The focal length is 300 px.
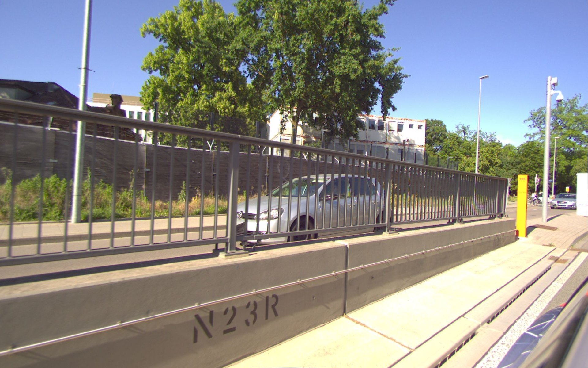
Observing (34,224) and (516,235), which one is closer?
(34,224)

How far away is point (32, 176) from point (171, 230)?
14.0ft

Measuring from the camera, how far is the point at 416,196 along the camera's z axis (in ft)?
15.5

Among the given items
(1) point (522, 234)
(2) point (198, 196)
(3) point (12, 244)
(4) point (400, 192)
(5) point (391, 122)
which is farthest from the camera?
(5) point (391, 122)

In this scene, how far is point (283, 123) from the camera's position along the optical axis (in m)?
26.0

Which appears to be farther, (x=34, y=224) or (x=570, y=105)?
(x=570, y=105)

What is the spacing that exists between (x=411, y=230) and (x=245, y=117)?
98.6 ft

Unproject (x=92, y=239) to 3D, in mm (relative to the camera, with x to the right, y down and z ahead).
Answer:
(-4025, 1153, 6190)

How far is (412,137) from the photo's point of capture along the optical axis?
34646 mm

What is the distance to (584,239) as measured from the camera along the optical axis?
8.25 meters

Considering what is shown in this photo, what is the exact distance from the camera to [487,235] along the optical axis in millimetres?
6217

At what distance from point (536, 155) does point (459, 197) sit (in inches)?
2786

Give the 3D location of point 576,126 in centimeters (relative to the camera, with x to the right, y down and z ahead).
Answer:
(6174, -1116, 6558)

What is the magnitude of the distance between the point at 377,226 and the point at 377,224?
0.06 meters

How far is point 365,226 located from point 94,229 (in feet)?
19.5

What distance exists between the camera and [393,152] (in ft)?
111

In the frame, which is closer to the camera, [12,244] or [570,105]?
[12,244]

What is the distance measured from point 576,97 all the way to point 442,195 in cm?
8639

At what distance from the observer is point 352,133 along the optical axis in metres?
26.4

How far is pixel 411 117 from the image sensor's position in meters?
34.3

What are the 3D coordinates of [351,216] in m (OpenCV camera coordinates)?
(1.26, 0.71, 6.18)

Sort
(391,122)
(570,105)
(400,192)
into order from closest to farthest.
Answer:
(400,192)
(391,122)
(570,105)

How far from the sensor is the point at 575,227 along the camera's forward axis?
9644mm
